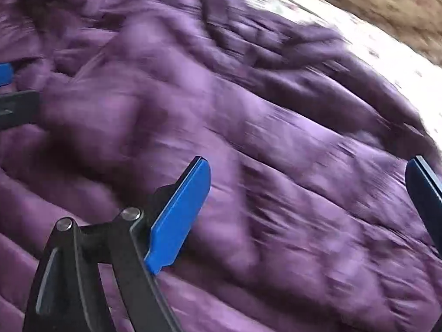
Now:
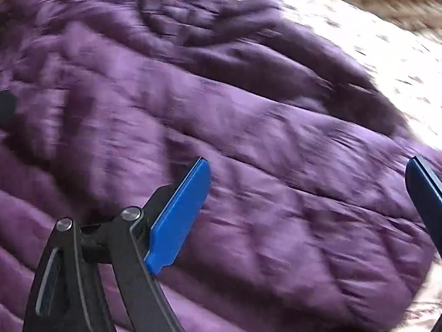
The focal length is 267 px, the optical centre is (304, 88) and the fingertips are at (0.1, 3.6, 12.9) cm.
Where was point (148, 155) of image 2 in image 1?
[223, 180]
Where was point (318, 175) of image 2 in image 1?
[378, 208]
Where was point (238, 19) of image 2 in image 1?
[306, 47]
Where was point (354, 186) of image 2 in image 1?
[407, 219]
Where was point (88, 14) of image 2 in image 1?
[147, 15]
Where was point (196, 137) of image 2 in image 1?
[270, 165]
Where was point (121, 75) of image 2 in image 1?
[191, 91]
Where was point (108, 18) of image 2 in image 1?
[170, 22]
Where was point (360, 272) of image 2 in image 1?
[408, 294]
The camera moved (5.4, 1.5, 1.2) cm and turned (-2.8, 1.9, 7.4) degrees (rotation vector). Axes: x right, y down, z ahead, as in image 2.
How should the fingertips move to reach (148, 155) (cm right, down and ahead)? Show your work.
Match in image 1: (223, 180)
Lens distortion: too large to triangulate
Depth by eye ≈ 14.7 cm
Right of the camera ≈ -10.1 cm
Down from the camera ≈ 4.3 cm
Offset = (right, down, depth) - fingertips = (-10.1, 4.3, 14.7) - (0.1, 3.6, 12.9) = (-10.2, 0.7, 1.8) cm
Between the fingers? no
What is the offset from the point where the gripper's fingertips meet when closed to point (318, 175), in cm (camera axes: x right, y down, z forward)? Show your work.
Match in image 1: (378, 208)
Lens distortion: too large to triangulate
Depth by eye ≈ 18.8 cm
Right of the camera ≈ 1.0 cm
Down from the camera ≈ 6.4 cm
Offset = (right, down, depth) - fingertips = (1.0, 6.4, 18.8) - (0.1, 3.6, 12.9) = (0.9, 2.8, 5.9) cm
Between the fingers? no
